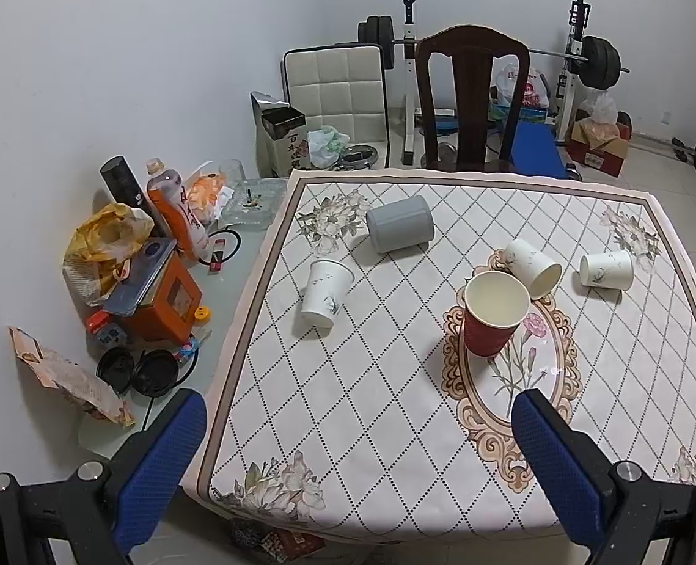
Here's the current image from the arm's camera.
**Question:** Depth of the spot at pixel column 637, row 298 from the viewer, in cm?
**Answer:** 52.7 centimetres

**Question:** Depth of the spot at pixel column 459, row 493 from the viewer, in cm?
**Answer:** 39.5 centimetres

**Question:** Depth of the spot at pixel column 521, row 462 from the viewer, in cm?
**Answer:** 40.7 centimetres

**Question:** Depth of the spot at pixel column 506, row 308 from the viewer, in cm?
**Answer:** 44.2 centimetres

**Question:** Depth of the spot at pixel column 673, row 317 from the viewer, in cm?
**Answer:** 48.8 centimetres

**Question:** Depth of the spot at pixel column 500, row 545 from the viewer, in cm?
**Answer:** 83.2 centimetres

